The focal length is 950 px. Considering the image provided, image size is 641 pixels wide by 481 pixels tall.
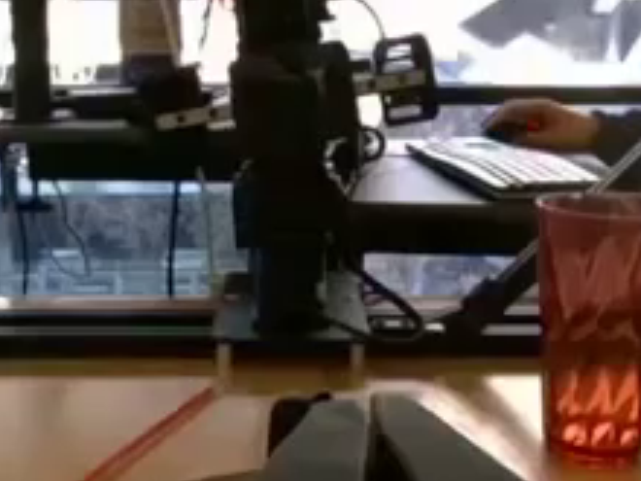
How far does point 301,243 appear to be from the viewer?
0.753 metres

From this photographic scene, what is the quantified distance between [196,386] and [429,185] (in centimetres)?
54.8

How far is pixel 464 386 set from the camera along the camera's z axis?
28.46 inches

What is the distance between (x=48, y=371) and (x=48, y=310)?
0.122 metres

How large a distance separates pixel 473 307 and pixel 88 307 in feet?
1.164

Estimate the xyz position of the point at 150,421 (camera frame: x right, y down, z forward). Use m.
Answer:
(-0.121, 0.128, 0.660)

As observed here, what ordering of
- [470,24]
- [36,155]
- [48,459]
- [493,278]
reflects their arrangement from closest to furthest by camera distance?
[48,459], [493,278], [36,155], [470,24]

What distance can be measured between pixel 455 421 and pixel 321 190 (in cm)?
20.5

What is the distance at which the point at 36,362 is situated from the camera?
777mm

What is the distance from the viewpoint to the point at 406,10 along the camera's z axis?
3.256m

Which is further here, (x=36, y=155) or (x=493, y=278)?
(x=36, y=155)

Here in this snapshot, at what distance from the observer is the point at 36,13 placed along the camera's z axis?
1158 mm

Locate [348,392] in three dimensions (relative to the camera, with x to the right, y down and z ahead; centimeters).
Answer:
(2.0, 11.4, 70.7)

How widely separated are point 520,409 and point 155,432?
0.259 metres

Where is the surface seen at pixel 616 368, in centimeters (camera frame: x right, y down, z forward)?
(18.1, 7.9, 58.7)

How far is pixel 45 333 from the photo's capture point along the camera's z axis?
0.800m

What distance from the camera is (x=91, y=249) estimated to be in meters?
3.000

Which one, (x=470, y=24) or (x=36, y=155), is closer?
(x=36, y=155)

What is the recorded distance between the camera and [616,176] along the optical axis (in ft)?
2.544

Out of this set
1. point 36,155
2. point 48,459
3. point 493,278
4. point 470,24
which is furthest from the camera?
point 470,24

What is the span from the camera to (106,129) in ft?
3.821

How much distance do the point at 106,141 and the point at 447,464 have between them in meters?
1.117

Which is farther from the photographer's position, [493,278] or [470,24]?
[470,24]
